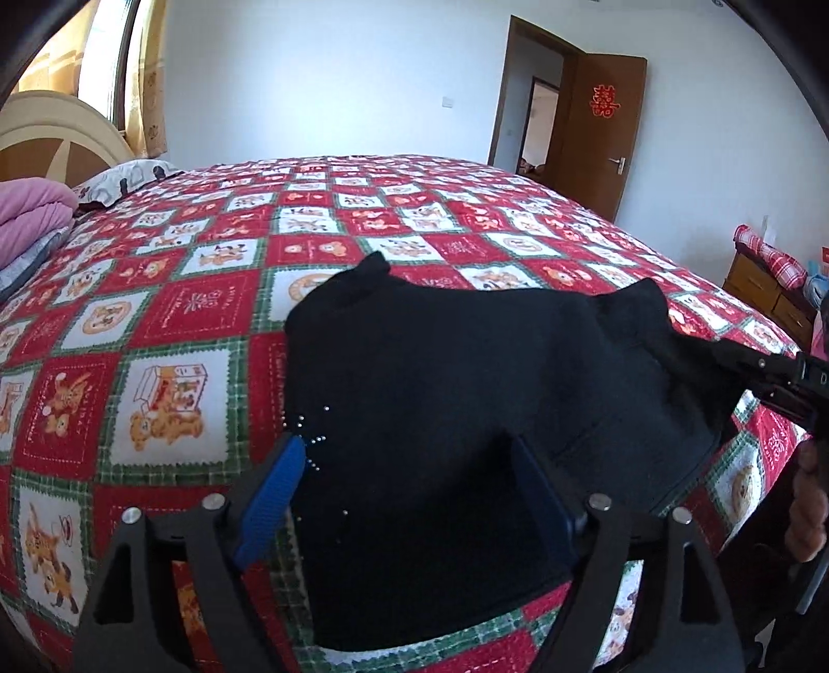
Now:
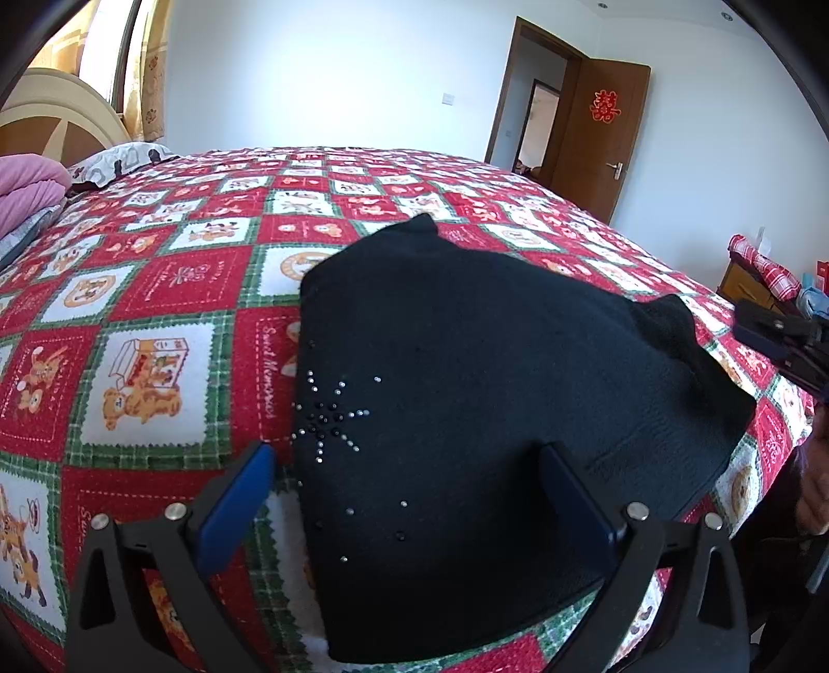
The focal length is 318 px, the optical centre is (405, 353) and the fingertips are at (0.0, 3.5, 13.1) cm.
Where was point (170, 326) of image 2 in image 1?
[188, 353]
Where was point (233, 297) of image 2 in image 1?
[246, 323]
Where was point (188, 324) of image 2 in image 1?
[205, 351]
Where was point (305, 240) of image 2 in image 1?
[312, 261]
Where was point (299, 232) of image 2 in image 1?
[305, 253]
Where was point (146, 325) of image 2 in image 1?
[165, 352]
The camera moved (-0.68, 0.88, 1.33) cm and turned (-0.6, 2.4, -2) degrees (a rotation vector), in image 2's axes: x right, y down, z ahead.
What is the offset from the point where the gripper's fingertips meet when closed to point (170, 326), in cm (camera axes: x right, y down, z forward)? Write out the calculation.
Same point in image 1: (188, 353)
Lens distortion: too large to triangulate
Depth ~ 14.4 cm
Right of the camera ~ -13.3 cm
Down from the camera ~ -1.5 cm
Offset = (right, down, depth) - fingertips = (-13.3, -1.5, 14.4) - (0.0, 3.5, 13.1) = (-13.3, -5.0, 1.3) cm
Between the fingers? no
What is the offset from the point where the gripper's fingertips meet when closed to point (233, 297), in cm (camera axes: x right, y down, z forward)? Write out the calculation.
Same point in image 1: (246, 323)
Lens distortion: too large to triangulate
Depth ~ 17.2 cm
Right of the camera ~ -10.5 cm
Down from the camera ~ -3.4 cm
Offset = (right, down, depth) - fingertips = (-10.5, -3.4, 17.2) - (0.0, 3.5, 13.1) = (-10.5, -6.9, 4.1) cm
Between the fingers? no
